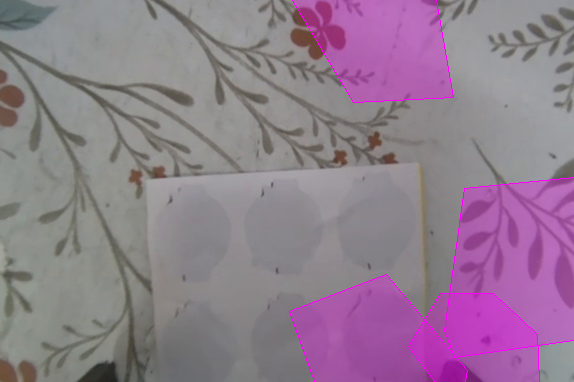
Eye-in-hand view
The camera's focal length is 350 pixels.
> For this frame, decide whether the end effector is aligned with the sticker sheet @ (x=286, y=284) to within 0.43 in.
No
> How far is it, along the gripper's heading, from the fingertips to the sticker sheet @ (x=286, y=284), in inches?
Something like 0.4 in.
